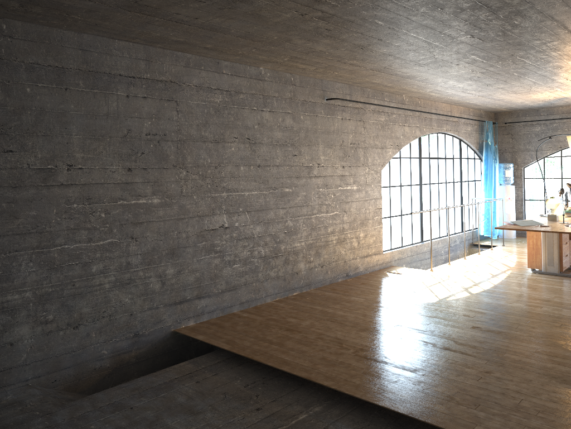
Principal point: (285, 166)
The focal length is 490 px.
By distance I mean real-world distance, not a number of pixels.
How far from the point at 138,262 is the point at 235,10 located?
2.24 meters

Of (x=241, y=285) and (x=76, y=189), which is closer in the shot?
(x=76, y=189)

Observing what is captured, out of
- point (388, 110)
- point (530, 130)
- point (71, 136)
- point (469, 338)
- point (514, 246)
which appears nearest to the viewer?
point (71, 136)

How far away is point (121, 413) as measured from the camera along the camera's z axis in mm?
3058

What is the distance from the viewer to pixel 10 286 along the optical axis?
3454 millimetres

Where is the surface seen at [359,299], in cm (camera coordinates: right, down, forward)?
(81, 144, 532)

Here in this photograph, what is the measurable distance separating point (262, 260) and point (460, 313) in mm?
2039

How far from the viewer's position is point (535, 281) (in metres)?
5.99

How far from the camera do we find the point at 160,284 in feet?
14.2

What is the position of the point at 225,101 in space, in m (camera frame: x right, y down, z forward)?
(-0.60, -0.65, 4.91)

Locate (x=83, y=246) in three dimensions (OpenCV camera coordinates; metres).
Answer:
(-1.57, 0.62, 3.83)

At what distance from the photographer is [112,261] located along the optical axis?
13.1 ft

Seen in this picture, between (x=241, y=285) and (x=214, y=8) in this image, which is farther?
(x=241, y=285)

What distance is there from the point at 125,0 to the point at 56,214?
1670 mm

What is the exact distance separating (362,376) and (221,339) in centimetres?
133

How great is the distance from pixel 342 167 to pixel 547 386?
3577mm

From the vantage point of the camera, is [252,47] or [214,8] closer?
[214,8]

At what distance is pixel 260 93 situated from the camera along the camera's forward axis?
5263 mm

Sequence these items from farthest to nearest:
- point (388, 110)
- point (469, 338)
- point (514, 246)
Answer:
point (514, 246), point (388, 110), point (469, 338)

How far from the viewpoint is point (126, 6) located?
327cm

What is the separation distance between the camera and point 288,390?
3.33 meters

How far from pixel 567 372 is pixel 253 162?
10.6 ft

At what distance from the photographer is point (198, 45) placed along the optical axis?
430cm
